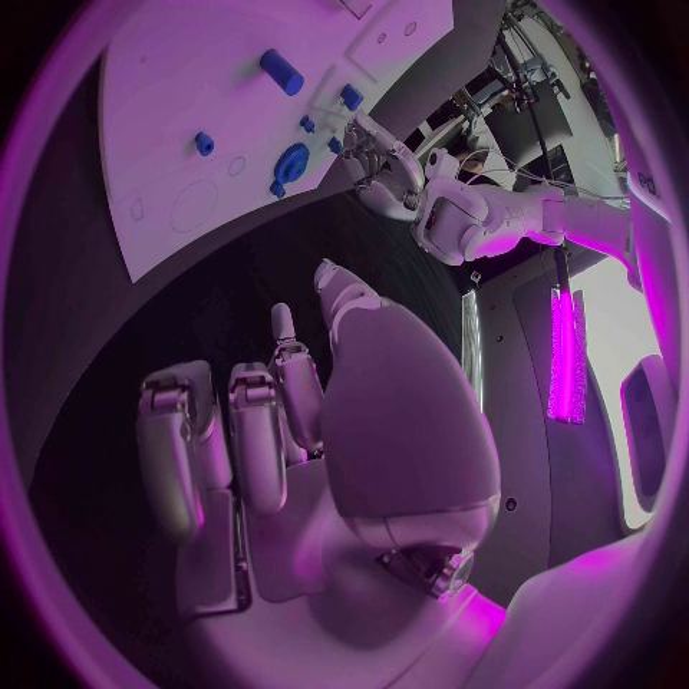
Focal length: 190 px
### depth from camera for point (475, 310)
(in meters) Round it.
2.21m

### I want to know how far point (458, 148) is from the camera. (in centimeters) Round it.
128cm

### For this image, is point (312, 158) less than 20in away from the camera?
yes

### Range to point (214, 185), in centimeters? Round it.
17cm

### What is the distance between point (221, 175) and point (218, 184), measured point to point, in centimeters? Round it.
1cm

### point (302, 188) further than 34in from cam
no

